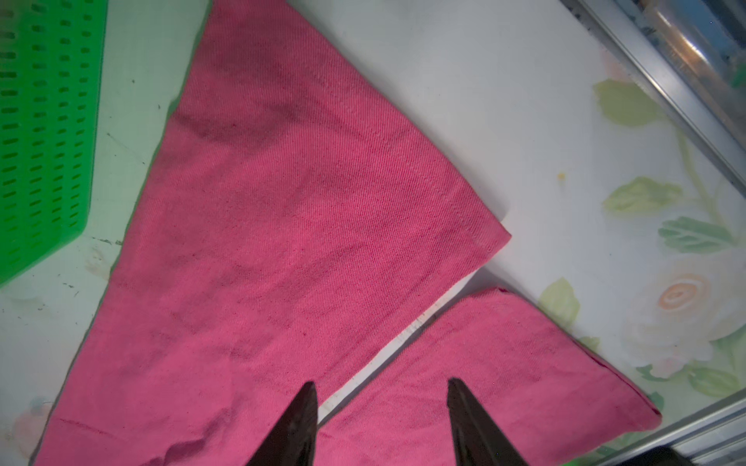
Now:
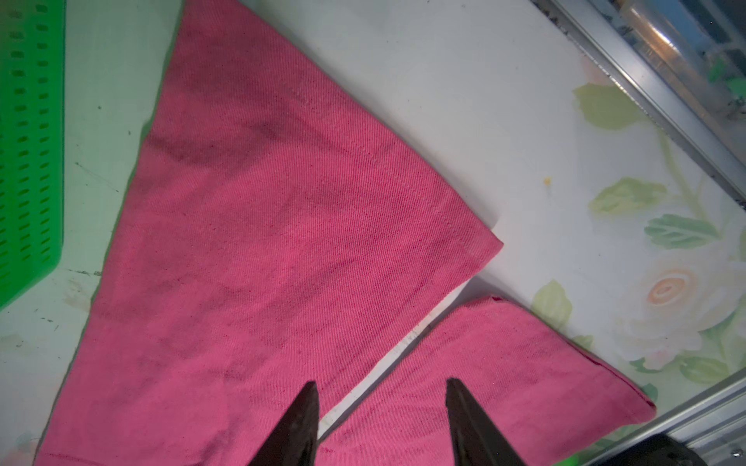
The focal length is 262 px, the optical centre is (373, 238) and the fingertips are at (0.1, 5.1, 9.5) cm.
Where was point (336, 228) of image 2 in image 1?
[348, 212]
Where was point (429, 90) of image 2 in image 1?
[447, 79]
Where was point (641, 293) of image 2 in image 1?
[652, 297]
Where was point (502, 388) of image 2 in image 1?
[504, 384]
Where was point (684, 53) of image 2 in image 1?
[708, 57]
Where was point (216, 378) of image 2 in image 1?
[223, 355]
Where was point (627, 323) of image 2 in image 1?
[635, 327]
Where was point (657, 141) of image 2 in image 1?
[675, 142]
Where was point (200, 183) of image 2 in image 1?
[220, 161]
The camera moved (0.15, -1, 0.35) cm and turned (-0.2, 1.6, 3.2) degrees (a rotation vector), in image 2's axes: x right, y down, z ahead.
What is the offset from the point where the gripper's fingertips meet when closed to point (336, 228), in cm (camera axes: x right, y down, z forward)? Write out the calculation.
Match in image 1: (348, 212)
Lens distortion: small
With the camera's turn undone = (348, 212) rotated by (0.2, -1.6, -3.2) degrees = (339, 213)
Parallax in y = 213 - 228 = -15 px
Pixels from centre = 213 - 238 = -25 px
Depth = (focal length * move down - pixels from centre * move ahead) / parallax = (262 * (-1) - (-25) * 0.35) / (-15) = (-262 - (-8.75)) / (-15) = -253.25 / (-15) = 16.9 cm
Right of the camera = (x - centre x) * depth / focal length = (336 - 373) * 16.9 / 262 = -2.4 cm
Down from the camera = (y - centre y) * depth / focal length = (228 - 238) * 16.9 / 262 = -0.6 cm
Offset = (right, down, depth) - fingertips = (-2.4, -0.6, 16.9) - (0.1, 5.1, 9.5) = (-2.5, -5.7, 7.4) cm
If I closed now, would that point be between the fingertips? no
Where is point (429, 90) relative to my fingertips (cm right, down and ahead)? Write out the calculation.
Match in image 1: (447, 79)
Lens distortion: small
With the camera's turn undone = (447, 79) rotated by (0.2, -1.6, -3.2) degrees = (430, 75)
Parallax in y = 75 - 90 = -15 px
Pixels from centre = 75 - 238 = -163 px
Depth = (focal length * move down - pixels from centre * move ahead) / parallax = (262 * (-1) - (-163) * 0.35) / (-15) = (-262 - (-57.05)) / (-15) = -204.95 / (-15) = 13.7 cm
Right of the camera: about 2.9 cm
Down from the camera: about -7.2 cm
Offset = (right, down, depth) - fingertips = (2.9, -7.2, 13.7) - (0.1, 5.1, 9.5) = (2.8, -12.3, 4.2) cm
If I closed now, would that point be between the fingertips? no
